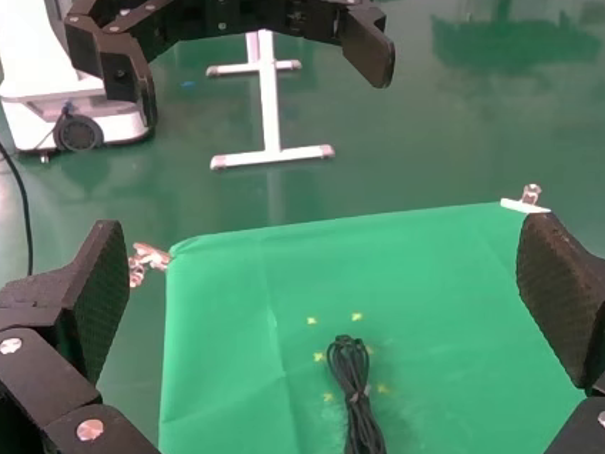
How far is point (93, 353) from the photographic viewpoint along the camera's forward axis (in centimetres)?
12.0

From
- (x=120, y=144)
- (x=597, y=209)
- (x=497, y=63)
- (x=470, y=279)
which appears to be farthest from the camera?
(x=497, y=63)

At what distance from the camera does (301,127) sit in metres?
2.250

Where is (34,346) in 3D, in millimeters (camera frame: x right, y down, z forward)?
(-43, 19, 99)

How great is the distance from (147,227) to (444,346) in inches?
46.28

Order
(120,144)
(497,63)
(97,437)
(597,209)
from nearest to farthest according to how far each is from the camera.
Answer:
(97,437) < (597,209) < (120,144) < (497,63)

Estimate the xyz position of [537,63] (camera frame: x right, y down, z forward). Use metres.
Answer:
(1.008, -0.704, 2.676)

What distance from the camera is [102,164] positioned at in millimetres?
2072

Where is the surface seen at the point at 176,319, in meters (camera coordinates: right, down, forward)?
(-0.168, 0.122, 0.827)

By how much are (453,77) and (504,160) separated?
2.257 ft

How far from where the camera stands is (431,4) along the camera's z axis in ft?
11.126

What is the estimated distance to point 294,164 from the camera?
80.30 inches

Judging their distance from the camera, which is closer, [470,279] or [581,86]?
[470,279]

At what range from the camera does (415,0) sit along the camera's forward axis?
3463mm

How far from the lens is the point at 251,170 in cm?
201.4

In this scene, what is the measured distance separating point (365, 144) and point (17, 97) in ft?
4.152

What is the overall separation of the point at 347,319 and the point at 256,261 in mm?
177

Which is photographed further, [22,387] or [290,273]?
[290,273]

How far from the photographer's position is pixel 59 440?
0.080 metres

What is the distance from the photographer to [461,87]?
2492mm

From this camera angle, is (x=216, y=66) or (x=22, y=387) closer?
(x=22, y=387)

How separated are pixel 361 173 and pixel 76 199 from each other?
894 millimetres

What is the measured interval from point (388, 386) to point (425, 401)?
45mm
